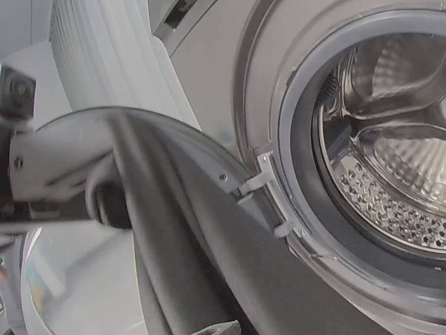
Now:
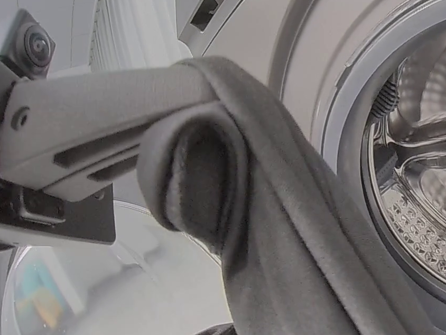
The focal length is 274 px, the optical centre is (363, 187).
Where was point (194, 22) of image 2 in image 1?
[167, 21]
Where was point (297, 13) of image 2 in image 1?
[255, 24]
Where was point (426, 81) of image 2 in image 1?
[377, 59]
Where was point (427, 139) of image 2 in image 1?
[378, 112]
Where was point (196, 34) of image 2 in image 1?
[170, 31]
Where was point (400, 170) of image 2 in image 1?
[355, 139]
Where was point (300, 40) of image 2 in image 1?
[258, 44]
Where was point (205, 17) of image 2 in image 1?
[177, 16]
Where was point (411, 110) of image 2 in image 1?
[366, 85]
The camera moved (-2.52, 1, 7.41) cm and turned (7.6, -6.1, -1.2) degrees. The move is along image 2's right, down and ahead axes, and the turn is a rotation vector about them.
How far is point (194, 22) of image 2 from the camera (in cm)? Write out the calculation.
Match in image 1: (167, 21)
Lens distortion: too large to triangulate
Depth: about 26.7 cm
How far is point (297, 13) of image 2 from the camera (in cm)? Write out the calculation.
Match in image 1: (255, 24)
Lens distortion: too large to triangulate
Depth: about 20.3 cm
